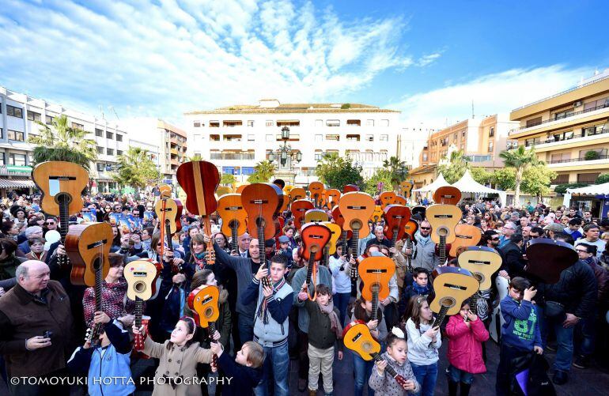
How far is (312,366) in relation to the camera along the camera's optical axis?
376cm

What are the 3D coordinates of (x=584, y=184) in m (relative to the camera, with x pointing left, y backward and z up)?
(-29.30, -28.83, 1.41)

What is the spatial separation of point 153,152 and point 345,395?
194 feet

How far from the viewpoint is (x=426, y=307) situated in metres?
3.41

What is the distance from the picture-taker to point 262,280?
3.17 m

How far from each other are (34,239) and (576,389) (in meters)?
9.11

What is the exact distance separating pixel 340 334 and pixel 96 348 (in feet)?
9.03

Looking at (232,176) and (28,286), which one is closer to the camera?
(28,286)

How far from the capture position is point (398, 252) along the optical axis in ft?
16.9

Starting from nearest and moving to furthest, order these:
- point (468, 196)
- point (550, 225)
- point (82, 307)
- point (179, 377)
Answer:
point (179, 377) → point (82, 307) → point (550, 225) → point (468, 196)

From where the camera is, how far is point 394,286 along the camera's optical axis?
4.09m

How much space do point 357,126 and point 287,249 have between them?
4580 centimetres

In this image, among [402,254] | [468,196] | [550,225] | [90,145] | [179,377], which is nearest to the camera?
[179,377]

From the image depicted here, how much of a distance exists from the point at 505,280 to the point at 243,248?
15.3ft

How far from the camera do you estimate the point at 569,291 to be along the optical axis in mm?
4188

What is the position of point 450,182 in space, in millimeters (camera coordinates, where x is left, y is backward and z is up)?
(-17442, -32969, 1796)

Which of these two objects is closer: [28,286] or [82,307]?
[28,286]

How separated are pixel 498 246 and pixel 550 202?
30308 millimetres

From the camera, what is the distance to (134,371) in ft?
13.1

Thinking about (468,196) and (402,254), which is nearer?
(402,254)

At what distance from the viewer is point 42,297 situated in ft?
9.67

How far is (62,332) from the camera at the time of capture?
3.04 meters

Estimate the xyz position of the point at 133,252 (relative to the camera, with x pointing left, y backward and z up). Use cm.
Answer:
(355, -572, -113)
